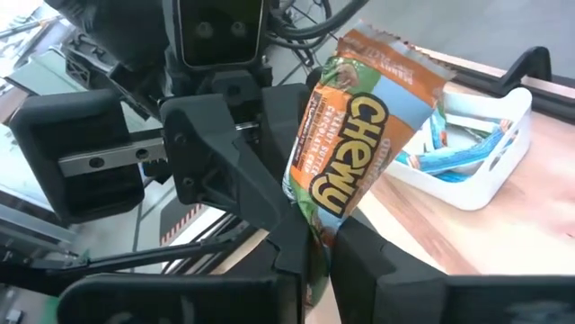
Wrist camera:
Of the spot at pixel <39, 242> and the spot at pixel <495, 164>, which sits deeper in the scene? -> the spot at pixel <39, 242>
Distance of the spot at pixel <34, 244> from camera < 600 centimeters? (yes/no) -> yes
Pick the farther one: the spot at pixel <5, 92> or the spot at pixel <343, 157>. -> the spot at pixel <5, 92>
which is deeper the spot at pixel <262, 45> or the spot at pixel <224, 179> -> the spot at pixel <262, 45>
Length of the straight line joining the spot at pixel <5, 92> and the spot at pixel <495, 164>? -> 426.8 centimeters
